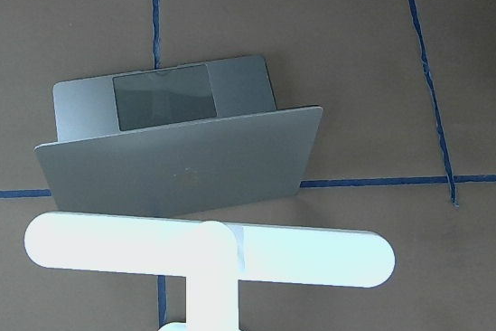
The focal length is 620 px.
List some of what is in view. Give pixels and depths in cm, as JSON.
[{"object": "grey laptop", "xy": [200, 138], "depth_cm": 66.4}]
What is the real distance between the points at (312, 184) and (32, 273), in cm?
38.2
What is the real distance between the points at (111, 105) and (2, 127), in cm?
15.3
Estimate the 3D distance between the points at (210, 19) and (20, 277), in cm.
45.5
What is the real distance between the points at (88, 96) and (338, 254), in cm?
50.6
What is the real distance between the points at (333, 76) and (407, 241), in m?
0.255
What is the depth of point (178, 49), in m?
0.922
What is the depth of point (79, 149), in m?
0.645
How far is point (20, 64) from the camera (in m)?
0.902
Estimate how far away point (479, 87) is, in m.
0.924
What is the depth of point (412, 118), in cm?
89.3
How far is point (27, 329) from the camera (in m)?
0.757
